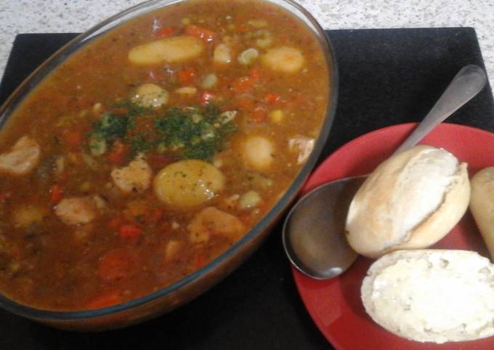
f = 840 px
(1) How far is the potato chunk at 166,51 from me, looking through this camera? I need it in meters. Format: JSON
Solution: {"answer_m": 0.704}
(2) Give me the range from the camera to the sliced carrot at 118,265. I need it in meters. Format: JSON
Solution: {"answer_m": 0.596}
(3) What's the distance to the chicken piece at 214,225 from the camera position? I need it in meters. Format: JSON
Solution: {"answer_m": 0.604}
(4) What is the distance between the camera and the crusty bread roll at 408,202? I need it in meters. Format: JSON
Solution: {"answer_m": 0.578}
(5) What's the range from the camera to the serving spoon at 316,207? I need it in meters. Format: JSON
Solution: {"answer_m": 0.636}
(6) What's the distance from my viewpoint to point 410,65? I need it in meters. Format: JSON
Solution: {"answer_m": 0.762}
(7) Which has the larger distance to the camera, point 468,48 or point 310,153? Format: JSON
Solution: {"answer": "point 468,48"}
